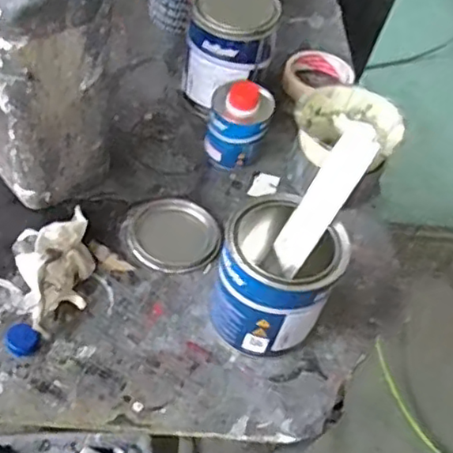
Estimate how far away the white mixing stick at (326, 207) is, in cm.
56.1
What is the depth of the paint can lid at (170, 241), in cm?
69.7
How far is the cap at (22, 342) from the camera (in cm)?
59.4
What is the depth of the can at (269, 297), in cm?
58.9
